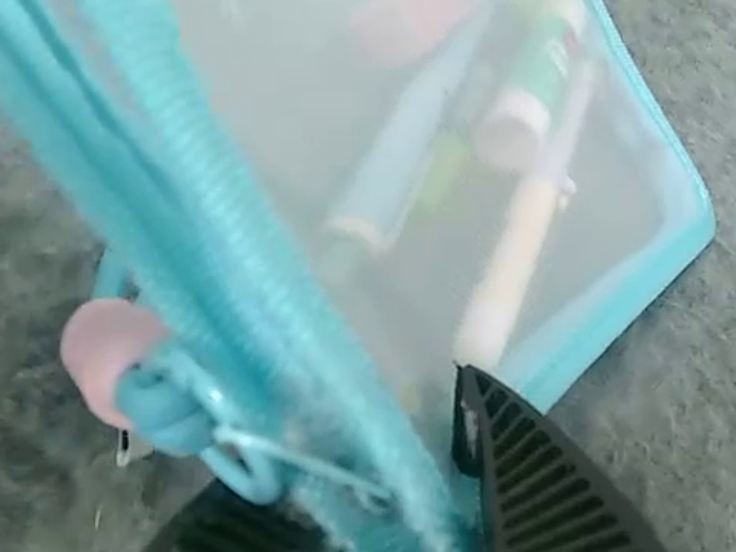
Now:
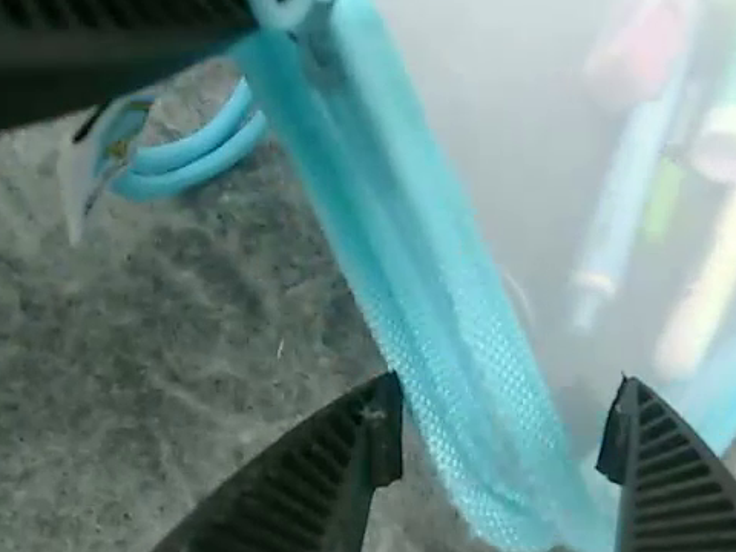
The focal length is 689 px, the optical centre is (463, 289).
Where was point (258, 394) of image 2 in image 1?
out of view
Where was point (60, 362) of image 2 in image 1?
out of view
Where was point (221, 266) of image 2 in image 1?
[23, 447]
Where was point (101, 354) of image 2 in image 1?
out of view
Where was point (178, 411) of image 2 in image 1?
out of view
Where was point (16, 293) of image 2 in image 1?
out of view
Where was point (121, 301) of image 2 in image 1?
out of view
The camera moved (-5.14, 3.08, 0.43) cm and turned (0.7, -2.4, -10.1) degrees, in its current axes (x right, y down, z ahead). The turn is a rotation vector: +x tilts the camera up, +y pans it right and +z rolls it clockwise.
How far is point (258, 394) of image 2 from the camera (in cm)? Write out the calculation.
In image 1: out of view, so can't triangulate
Depth by eye ≈ 18.1 cm
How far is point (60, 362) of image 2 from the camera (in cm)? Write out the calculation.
In image 1: out of view, so can't triangulate
Depth by eye ≈ 17.3 cm
